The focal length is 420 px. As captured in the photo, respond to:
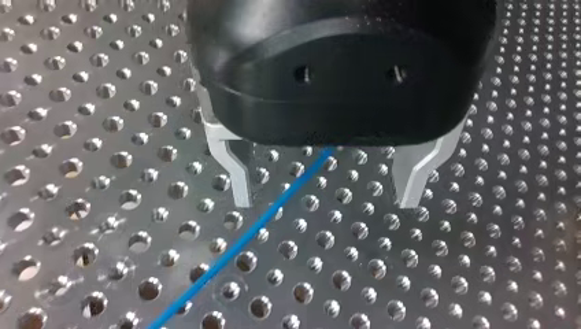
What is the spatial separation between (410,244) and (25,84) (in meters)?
0.200

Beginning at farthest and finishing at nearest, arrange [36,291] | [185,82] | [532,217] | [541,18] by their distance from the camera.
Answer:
[541,18] → [532,217] → [185,82] → [36,291]

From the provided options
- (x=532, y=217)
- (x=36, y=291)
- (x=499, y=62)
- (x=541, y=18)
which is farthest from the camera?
(x=541, y=18)

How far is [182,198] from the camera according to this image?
7.39 inches

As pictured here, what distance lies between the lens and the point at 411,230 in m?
0.216

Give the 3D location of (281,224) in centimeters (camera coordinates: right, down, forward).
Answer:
(-0.6, 2.2, 19.6)

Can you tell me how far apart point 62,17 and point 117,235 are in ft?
0.417

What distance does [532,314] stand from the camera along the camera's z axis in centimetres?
21.2

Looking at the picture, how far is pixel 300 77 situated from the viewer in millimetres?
78

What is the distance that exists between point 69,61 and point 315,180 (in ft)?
0.445

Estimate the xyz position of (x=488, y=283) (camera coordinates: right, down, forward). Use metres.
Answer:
(0.099, 0.054, 0.214)

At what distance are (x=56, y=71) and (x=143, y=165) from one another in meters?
0.065

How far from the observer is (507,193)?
0.822ft

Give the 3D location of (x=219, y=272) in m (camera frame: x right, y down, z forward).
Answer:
(-0.032, 0.040, 0.176)

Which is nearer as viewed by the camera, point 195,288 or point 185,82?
point 195,288

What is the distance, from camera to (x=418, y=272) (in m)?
0.205

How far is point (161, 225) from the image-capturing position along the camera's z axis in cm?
17.8

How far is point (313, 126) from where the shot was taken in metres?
0.087

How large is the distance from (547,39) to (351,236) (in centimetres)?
28.8

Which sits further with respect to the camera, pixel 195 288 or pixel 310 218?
pixel 310 218

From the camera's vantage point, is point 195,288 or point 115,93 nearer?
point 195,288

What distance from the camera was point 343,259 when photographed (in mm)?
196

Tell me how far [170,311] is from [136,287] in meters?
0.017
